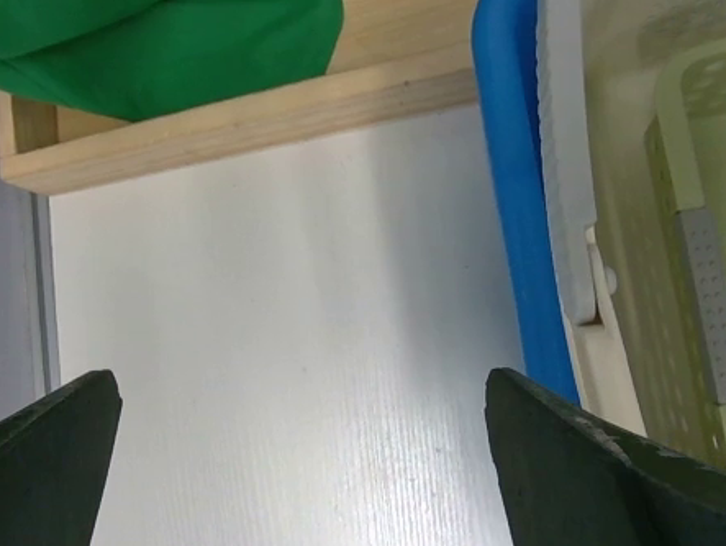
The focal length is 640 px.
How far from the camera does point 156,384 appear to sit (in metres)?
0.426

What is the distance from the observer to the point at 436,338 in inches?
15.46

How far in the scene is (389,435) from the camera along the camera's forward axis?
1.287ft

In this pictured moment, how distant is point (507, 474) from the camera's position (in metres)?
0.134

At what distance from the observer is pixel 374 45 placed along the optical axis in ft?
1.367

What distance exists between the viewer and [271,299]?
0.416 metres

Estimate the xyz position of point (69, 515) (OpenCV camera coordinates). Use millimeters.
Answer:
(-54, 45, 112)

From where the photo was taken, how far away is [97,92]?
38.5 centimetres

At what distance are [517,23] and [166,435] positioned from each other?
12.81 inches

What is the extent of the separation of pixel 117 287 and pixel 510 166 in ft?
0.960

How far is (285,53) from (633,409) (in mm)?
326

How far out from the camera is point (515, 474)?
12.9cm

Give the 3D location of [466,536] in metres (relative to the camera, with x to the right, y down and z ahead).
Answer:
(0.060, 0.156, 0.377)

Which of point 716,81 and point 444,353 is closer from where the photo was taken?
point 716,81

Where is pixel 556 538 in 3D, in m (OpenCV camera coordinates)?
(0.032, 0.045, 0.108)

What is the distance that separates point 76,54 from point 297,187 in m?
0.154

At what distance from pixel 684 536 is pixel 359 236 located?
0.342 metres

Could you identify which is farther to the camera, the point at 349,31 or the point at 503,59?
the point at 349,31

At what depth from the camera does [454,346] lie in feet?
1.280

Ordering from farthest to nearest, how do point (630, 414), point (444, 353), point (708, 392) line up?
1. point (444, 353)
2. point (708, 392)
3. point (630, 414)

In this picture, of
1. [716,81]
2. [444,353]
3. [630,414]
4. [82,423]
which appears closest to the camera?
[82,423]

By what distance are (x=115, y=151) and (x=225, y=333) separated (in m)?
0.136

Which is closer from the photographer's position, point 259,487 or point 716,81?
point 716,81
